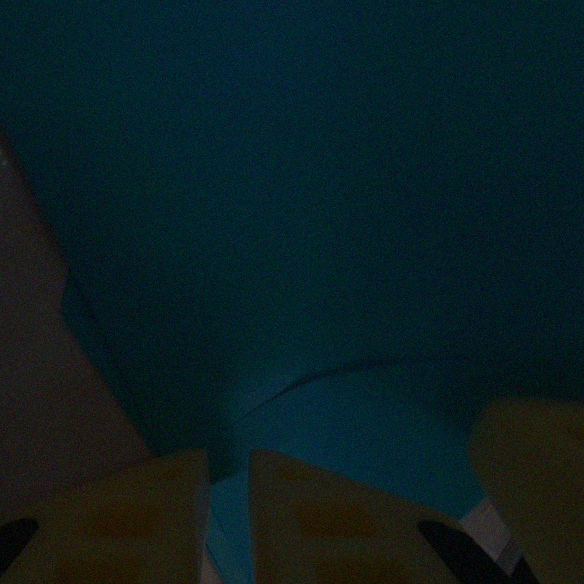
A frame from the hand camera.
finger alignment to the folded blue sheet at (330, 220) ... right by 19 millimetres, up by 45 millimetres
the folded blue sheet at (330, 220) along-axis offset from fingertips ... 20 millimetres
